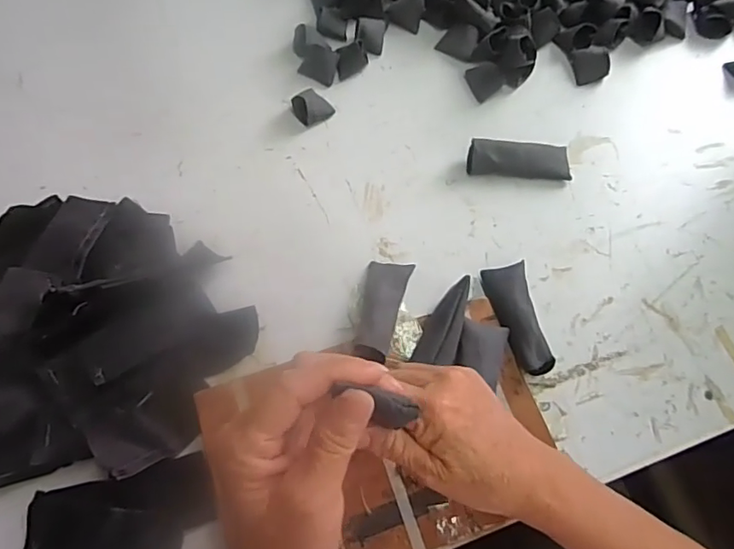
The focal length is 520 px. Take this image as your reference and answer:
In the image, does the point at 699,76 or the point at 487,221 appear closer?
the point at 487,221

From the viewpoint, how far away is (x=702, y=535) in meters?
0.96

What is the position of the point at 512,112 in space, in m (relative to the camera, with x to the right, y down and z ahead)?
(0.163, -0.181, 0.586)

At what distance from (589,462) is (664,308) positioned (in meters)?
0.17

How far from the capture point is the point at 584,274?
0.51 metres

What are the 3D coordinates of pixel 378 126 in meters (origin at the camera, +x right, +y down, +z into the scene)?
(0.013, -0.162, 0.575)

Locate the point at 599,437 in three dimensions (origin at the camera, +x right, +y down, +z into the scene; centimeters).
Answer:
(20.0, 14.0, 45.0)

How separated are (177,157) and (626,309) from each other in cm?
47.8

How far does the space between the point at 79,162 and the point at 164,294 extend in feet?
0.66

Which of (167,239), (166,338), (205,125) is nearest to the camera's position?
(166,338)

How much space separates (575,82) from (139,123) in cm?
49.4

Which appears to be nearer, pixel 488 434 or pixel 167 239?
pixel 488 434

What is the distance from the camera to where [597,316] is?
0.49m

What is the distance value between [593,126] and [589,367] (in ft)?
0.90

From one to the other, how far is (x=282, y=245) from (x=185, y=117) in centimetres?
19.9

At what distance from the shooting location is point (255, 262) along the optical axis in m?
0.50

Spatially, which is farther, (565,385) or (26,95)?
(26,95)

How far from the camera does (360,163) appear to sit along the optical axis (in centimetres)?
55.6

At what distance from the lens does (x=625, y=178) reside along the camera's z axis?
55.5cm

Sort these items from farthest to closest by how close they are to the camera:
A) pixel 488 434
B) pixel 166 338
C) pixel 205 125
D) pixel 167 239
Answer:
1. pixel 205 125
2. pixel 167 239
3. pixel 166 338
4. pixel 488 434

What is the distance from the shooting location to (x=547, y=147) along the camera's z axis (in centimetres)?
54.4

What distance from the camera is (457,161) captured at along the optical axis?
55.9cm

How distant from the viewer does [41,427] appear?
0.42 meters
